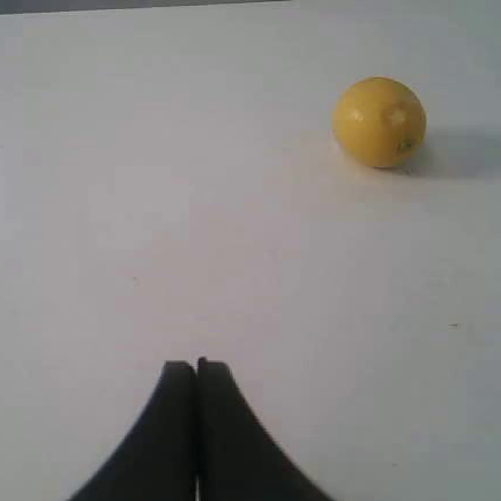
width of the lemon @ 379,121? Somewhere near 6.4 cm.
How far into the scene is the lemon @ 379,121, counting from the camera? I'd say 37.3 cm.
